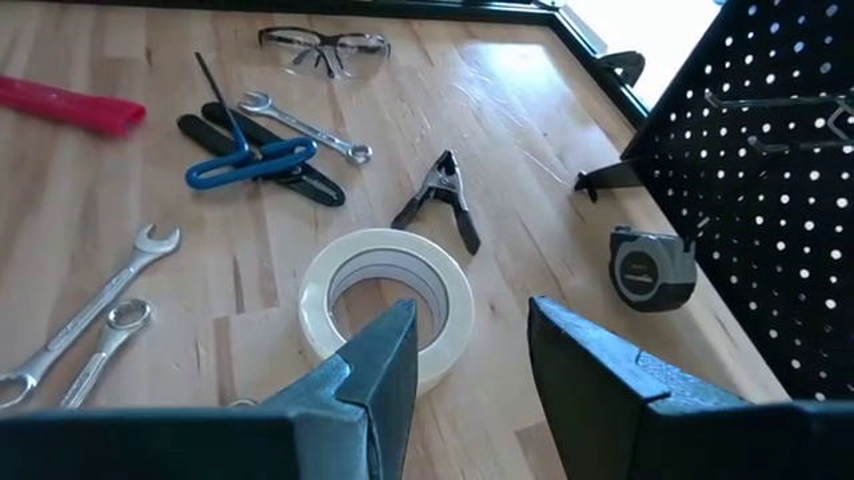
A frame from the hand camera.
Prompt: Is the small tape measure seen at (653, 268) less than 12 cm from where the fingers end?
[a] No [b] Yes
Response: a

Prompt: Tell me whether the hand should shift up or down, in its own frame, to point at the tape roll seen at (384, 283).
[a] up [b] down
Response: b

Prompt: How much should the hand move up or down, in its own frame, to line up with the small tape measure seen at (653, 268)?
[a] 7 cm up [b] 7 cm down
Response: b

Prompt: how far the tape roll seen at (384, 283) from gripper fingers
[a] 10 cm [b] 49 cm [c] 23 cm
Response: c

